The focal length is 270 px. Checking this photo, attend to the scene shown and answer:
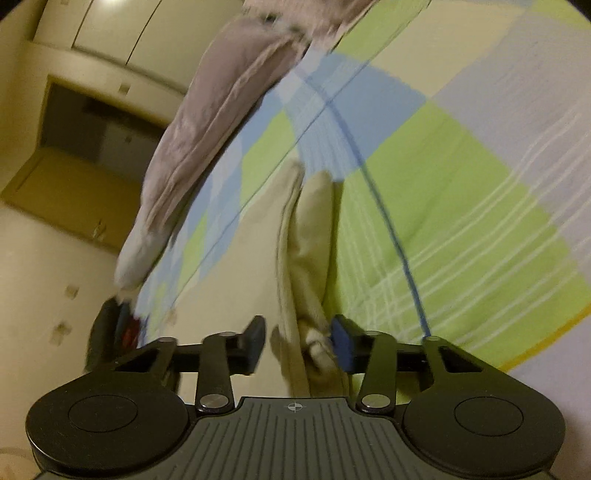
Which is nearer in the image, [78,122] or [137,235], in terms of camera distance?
[137,235]

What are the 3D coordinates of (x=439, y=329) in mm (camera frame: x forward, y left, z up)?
(108, -64, -33)

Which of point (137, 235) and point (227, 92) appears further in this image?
point (137, 235)

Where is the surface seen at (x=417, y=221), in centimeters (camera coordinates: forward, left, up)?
(14.3, -6.7, 1.9)

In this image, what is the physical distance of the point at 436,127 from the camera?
0.15 meters

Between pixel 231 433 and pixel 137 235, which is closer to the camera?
pixel 231 433

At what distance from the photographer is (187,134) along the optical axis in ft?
2.17

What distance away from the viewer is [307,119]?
1.165 feet

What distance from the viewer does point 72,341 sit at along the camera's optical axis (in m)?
1.38

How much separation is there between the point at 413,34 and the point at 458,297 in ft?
0.94

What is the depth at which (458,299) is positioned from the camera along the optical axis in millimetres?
106

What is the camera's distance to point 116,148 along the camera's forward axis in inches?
113.49

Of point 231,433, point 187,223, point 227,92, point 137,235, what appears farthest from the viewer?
point 137,235

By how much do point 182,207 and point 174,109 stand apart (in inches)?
61.70

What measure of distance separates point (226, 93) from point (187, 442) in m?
0.69

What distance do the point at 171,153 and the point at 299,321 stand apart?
0.74 m

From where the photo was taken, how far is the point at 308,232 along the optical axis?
7.39 inches

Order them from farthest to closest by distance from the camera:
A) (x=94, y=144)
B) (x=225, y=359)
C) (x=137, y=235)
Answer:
1. (x=94, y=144)
2. (x=137, y=235)
3. (x=225, y=359)

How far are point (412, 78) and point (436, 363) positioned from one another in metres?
0.23

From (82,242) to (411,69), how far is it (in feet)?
8.12

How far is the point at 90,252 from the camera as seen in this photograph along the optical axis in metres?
1.82

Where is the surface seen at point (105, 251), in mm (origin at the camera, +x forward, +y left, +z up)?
(1938, 1605, 31)

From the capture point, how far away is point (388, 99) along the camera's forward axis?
209 mm
